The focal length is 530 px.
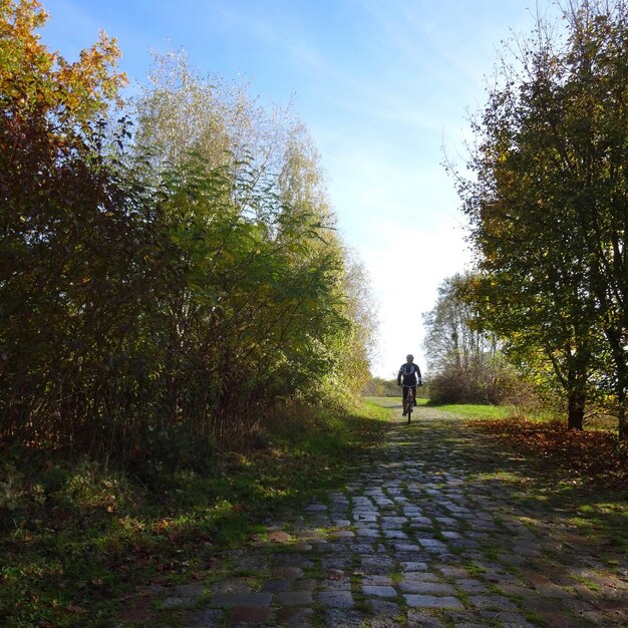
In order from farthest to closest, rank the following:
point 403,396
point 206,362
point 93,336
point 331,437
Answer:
point 403,396, point 331,437, point 206,362, point 93,336

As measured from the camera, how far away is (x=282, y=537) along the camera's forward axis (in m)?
5.33

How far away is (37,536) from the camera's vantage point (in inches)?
171

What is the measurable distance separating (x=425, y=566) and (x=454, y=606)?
2.86 ft

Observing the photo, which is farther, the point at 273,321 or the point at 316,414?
the point at 316,414

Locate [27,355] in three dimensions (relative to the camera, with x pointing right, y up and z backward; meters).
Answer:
(-2.68, -0.39, -5.01)

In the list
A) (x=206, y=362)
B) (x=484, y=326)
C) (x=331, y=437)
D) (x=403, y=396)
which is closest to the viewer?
(x=206, y=362)

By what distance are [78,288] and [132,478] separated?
2374 mm

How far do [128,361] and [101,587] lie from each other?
2441mm

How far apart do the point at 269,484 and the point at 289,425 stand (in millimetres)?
4463

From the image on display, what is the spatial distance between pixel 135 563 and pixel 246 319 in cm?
486

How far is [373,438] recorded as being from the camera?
14344 millimetres

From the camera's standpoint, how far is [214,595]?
149 inches

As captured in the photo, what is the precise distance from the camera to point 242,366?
9266mm

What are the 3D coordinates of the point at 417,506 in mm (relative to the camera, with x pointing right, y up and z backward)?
(1295, -2396, -6672)

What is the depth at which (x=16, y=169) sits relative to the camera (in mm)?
4770

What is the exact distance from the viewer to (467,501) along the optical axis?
700cm

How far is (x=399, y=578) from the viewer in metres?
4.12

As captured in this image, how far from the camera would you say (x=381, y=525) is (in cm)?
573

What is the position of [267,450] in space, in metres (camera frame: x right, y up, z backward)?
(-0.83, -2.45, -9.55)

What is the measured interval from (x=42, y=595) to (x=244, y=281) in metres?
5.25

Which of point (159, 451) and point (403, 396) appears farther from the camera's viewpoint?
point (403, 396)

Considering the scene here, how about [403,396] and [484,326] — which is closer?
[484,326]
